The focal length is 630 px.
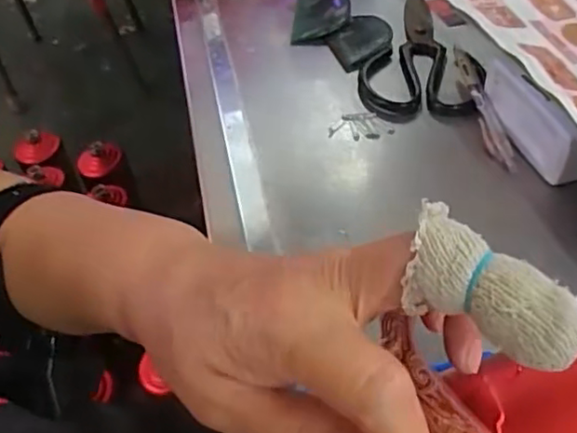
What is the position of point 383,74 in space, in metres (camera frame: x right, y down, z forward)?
(0.085, -0.126, 0.557)

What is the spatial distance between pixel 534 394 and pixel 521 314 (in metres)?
0.059

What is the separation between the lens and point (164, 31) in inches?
70.22

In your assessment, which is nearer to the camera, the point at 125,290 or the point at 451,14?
the point at 125,290

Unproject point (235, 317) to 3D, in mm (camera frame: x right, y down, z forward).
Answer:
(-17, 33, 207)

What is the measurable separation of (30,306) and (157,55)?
1.513m

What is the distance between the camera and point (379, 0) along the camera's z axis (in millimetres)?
642

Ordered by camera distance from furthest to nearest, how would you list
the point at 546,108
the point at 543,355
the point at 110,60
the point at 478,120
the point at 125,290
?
the point at 110,60, the point at 478,120, the point at 546,108, the point at 125,290, the point at 543,355

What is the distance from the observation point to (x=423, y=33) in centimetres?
57.0

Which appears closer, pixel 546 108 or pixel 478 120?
pixel 546 108

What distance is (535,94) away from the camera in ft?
1.443

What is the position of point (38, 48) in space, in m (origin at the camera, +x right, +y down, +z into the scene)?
(-0.654, -0.440, 1.677)

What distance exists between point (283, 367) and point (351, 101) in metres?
0.351

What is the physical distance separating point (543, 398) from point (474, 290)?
6.4cm

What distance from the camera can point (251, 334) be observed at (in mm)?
202

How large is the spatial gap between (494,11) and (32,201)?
37.6 centimetres

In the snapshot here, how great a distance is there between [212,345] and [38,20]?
185.2cm

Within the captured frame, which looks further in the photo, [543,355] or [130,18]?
[130,18]

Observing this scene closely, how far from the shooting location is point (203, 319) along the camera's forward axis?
21.4cm

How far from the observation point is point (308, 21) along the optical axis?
23.28 inches

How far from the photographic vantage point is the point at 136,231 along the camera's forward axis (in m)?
0.273

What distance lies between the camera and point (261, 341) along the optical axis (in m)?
0.200

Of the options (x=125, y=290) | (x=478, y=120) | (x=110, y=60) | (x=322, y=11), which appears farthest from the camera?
(x=110, y=60)
